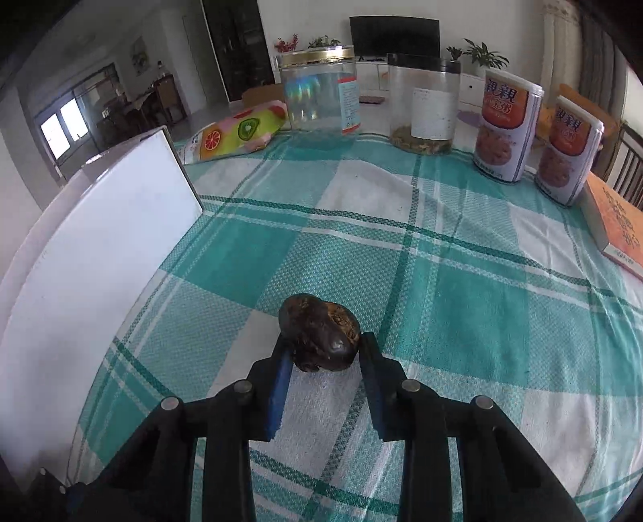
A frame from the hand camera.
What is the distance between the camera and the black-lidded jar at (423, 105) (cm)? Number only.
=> 19.9
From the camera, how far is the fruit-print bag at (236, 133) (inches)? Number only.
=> 10.7
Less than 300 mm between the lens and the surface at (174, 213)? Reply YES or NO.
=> YES
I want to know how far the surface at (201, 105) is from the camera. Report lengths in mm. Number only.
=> 3012
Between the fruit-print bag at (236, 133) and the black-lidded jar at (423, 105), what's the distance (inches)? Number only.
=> 9.1
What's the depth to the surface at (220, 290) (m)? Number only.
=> 0.162
